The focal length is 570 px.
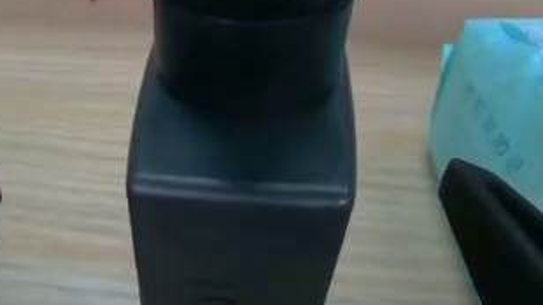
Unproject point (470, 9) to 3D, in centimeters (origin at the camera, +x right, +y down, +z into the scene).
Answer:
(10.8, -7.8, 34.7)

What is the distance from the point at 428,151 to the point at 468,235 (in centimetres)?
14.1

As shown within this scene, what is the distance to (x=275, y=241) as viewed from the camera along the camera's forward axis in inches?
3.56

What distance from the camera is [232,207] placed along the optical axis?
85mm

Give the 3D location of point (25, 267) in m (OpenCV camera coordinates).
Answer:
(-0.085, 0.040, 0.186)

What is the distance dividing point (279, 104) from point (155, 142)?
0.067ft

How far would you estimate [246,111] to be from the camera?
0.092 m

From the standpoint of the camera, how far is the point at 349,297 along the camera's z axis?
200mm

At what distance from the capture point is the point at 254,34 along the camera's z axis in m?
0.081

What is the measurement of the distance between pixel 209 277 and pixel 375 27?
10.16 inches

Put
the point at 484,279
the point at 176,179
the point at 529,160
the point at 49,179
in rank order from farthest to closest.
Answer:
the point at 49,179, the point at 529,160, the point at 484,279, the point at 176,179

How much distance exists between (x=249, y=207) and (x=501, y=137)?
0.121 meters

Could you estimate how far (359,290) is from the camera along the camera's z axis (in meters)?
0.203

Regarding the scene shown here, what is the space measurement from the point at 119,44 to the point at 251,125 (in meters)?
0.228

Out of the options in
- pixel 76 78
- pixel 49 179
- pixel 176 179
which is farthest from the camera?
pixel 76 78

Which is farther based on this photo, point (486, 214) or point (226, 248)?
point (486, 214)

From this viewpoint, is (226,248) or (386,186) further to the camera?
(386,186)

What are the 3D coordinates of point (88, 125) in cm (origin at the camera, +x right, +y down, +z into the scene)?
(-8.2, -1.2, 25.0)

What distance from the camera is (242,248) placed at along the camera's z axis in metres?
0.091

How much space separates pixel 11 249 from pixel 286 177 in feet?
0.470

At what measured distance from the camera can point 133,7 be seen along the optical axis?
0.327m

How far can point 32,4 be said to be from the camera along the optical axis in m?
0.325

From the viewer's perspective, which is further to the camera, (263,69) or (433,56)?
(433,56)
